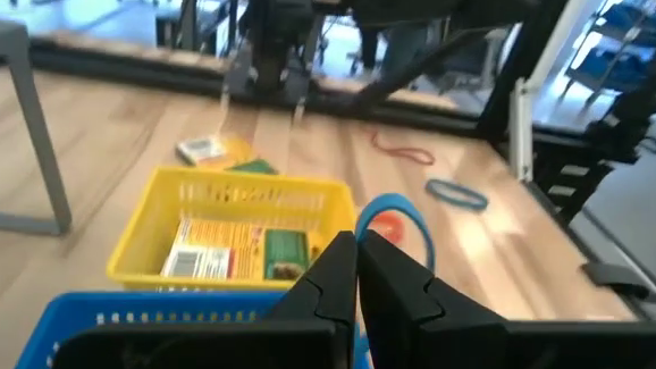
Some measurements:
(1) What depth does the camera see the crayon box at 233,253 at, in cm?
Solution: 26.5cm
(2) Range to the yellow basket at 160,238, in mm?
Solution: 264mm
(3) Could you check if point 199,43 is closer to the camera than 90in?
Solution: yes
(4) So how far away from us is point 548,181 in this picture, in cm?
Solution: 63.6cm
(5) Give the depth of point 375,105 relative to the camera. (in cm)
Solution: 57.5cm
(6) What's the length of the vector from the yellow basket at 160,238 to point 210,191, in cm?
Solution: 5.2cm
